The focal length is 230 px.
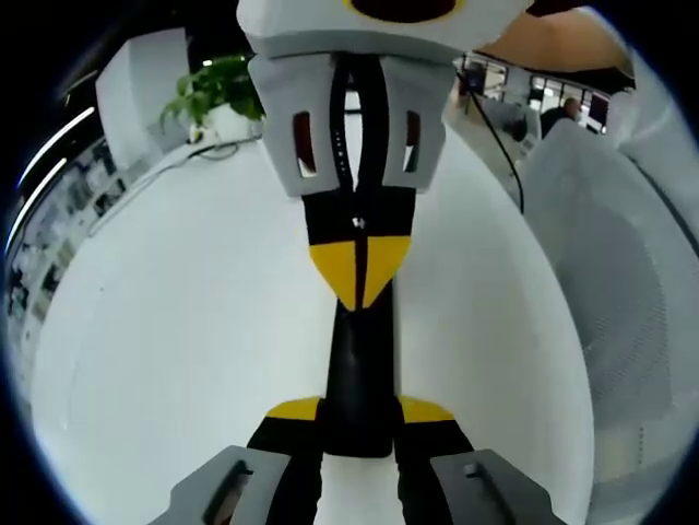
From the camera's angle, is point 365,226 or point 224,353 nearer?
point 365,226

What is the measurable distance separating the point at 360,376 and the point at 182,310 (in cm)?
17.1

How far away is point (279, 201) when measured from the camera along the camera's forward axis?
259 millimetres

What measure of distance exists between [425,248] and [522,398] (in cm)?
14.7

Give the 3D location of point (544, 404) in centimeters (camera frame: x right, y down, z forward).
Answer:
(12.8, 8.6, 10.8)

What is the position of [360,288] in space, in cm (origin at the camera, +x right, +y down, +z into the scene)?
(-0.1, 0.4, 12.2)

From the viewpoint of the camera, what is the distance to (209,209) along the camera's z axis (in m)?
0.27

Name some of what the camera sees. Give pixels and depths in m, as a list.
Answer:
- white counter [175, 328]: 0.153 m
- black remote [357, 372]: 0.124 m

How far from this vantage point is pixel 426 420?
0.248 ft

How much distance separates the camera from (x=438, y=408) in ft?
0.28

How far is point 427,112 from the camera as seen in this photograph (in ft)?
0.24

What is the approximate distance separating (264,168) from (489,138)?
239.0cm

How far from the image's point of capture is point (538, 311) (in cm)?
15.4

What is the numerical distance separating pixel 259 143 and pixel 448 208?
47.0 cm

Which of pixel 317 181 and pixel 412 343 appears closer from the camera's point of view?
pixel 317 181

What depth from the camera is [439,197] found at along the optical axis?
10.02 inches

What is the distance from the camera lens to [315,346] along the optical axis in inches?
5.79

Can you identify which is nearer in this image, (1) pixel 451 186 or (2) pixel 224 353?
(2) pixel 224 353
